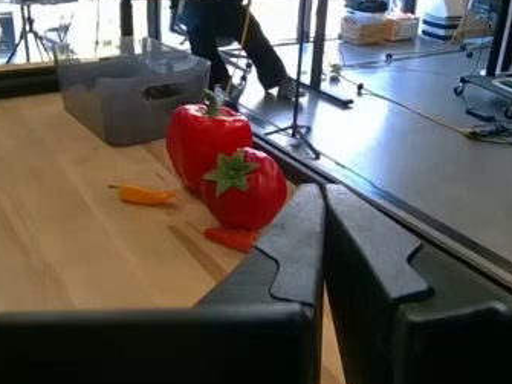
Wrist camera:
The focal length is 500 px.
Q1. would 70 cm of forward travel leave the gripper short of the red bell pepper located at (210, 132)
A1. no

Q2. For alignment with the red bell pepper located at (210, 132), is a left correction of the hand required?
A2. yes

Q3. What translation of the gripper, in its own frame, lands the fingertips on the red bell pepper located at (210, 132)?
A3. left: 7.8 cm / down: 11.1 cm / forward: 32.2 cm

